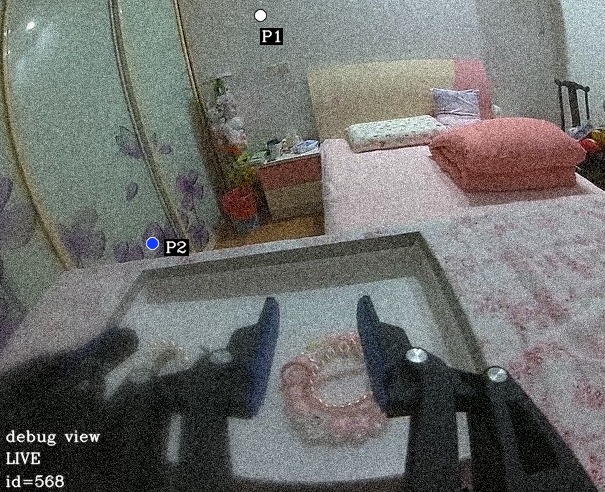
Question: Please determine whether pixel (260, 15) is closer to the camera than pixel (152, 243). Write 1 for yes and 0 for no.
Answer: 0

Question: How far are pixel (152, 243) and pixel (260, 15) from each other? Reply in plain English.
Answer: distance from pixel (152, 243) to pixel (260, 15) is roughly 183 centimetres

